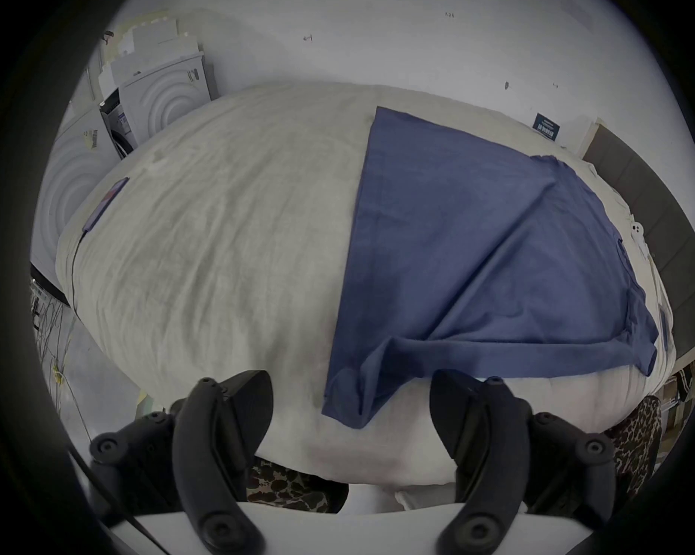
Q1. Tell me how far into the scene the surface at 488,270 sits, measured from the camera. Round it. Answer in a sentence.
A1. That's 6 in.

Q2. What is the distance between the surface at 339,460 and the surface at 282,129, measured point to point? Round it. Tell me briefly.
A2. About 17 in, straight-line.

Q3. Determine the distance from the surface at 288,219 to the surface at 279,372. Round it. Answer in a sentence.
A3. The distance is about 5 in.

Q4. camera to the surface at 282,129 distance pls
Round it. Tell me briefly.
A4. Somewhere near 12 in.

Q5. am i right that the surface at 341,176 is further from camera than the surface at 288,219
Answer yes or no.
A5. yes

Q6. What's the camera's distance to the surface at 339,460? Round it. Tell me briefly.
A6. Roughly 4 in from the viewpoint.

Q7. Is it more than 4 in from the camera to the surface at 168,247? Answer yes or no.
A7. yes

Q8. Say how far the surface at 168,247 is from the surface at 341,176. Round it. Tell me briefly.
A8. roughly 8 in

